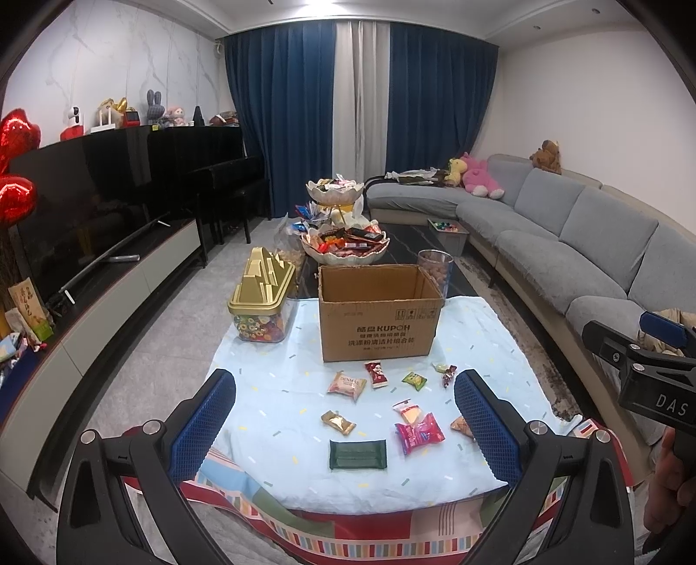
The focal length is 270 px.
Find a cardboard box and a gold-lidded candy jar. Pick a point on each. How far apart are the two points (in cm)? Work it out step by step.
Cardboard box: pixel (375, 310), depth: about 47.9 cm
Gold-lidded candy jar: pixel (259, 304), depth: about 54.6 cm
Gap across the image: about 23.5 cm
Depth gap = 54.6 - 47.9 = 6.7 cm
Straight-line distance = sqrt(gap across the image^2 + depth gap^2) = sqrt(23.5^2 + 6.7^2) = 24.4 cm
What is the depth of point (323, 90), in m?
2.13
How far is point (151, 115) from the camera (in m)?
1.21
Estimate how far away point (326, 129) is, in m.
2.36
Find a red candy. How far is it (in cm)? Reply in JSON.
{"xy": [426, 432], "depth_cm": 37.6}
